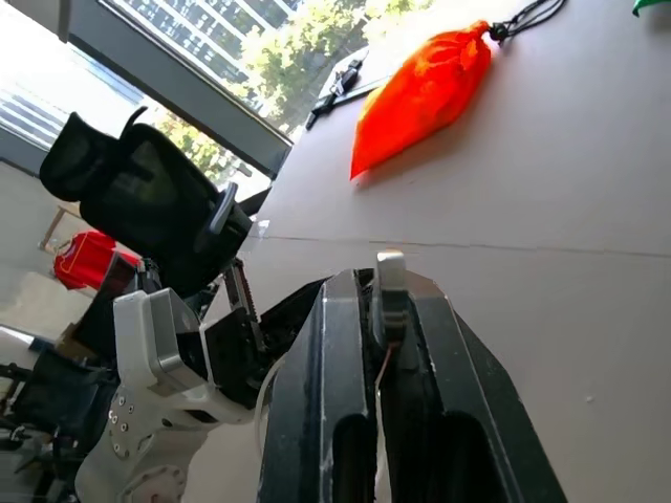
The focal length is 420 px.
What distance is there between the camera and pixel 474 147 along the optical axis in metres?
0.39

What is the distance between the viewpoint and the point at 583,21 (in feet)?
1.18

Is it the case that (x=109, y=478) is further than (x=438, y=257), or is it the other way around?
(x=438, y=257)

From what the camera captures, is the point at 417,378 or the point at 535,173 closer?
the point at 417,378

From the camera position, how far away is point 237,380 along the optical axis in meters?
0.23

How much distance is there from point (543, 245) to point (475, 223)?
0.07m

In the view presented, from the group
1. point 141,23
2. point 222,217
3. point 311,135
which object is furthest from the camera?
point 141,23

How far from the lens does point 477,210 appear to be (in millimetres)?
347

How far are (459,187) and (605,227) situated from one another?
139mm

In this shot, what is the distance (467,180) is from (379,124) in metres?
0.14

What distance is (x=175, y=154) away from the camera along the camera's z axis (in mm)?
1061

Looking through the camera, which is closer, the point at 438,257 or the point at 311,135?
the point at 438,257

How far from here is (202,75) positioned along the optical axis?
1384 millimetres

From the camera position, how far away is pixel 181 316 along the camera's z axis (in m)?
0.23

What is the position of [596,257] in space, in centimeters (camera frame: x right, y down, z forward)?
(16.0, -0.2, 25.4)

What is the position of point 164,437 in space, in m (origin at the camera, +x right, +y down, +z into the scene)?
(-0.114, 0.118, 0.278)

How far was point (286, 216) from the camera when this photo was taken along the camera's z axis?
66.6cm

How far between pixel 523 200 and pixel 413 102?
6.81 inches

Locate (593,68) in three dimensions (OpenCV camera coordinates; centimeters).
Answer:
(20.4, -15.2, 32.5)

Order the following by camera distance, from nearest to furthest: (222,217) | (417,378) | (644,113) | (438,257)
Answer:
(417,378), (644,113), (438,257), (222,217)

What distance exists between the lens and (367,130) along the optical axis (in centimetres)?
48.5

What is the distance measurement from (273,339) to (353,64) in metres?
0.64

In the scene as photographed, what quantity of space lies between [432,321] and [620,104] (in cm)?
31.1
